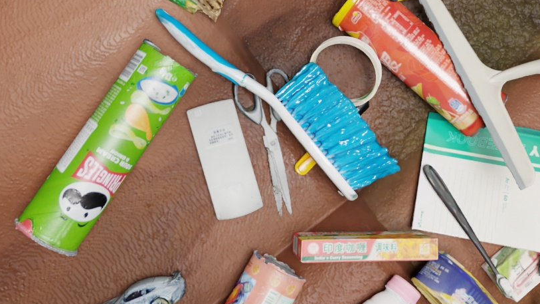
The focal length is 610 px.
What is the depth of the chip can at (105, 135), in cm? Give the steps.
Edges: (173, 58), (39, 245)
Real size parallel to the image plane ≈ 24.8 cm
Apparent size = √((173 − 39)² + (245 − 58)²) = 230 px
Depth = focal length × real size / apparent size = 610 × 24.8 / 230 = 65.8 cm
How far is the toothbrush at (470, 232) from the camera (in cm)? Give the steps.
Edges: (424, 165), (511, 297)
Real size parallel to the image plane ≈ 18.7 cm
Apparent size = √((511 − 424)² + (297 − 165)²) = 158 px
Depth = focal length × real size / apparent size = 610 × 18.7 / 158 = 72.2 cm
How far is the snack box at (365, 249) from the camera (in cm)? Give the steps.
Edges: (292, 247), (438, 246)
Real size parallel to the image plane ≈ 16.8 cm
Apparent size = √((438 − 292)² + (247 − 246)²) = 146 px
Depth = focal length × real size / apparent size = 610 × 16.8 / 146 = 70.2 cm
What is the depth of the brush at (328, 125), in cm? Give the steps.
Edges: (156, 9), (358, 196)
Real size parallel to the image plane ≈ 31.1 cm
Apparent size = √((358 − 156)² + (196 − 9)²) = 275 px
Depth = focal length × real size / apparent size = 610 × 31.1 / 275 = 69.0 cm
